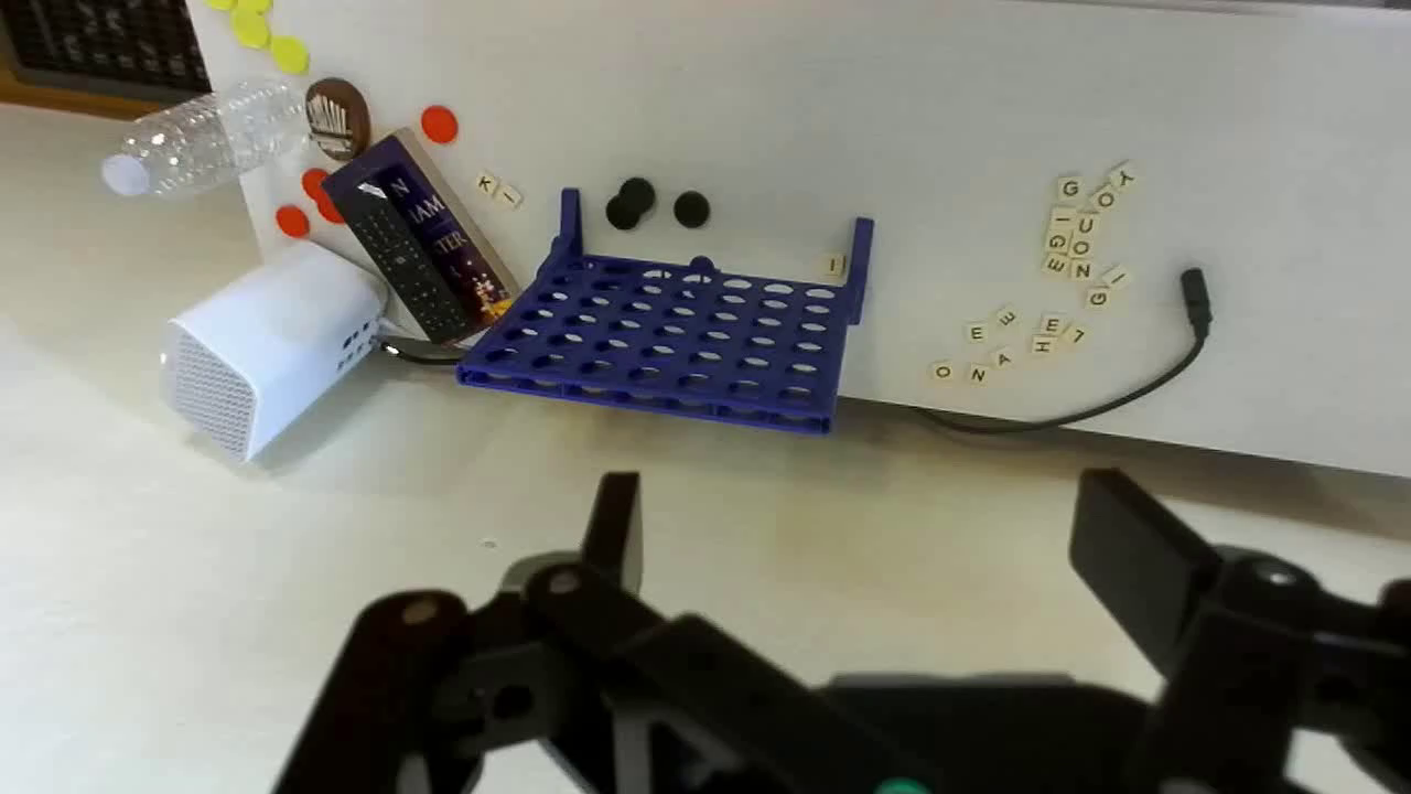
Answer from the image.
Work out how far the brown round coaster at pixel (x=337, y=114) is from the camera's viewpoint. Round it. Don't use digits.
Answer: twenty-eight inches
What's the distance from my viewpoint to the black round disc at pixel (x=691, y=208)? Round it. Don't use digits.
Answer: twenty-eight inches
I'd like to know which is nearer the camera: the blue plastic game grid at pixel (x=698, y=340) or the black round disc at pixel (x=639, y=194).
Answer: the blue plastic game grid
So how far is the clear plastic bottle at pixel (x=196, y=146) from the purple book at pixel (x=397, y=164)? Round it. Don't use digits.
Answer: six inches
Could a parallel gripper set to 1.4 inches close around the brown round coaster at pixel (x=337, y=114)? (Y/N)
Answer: N
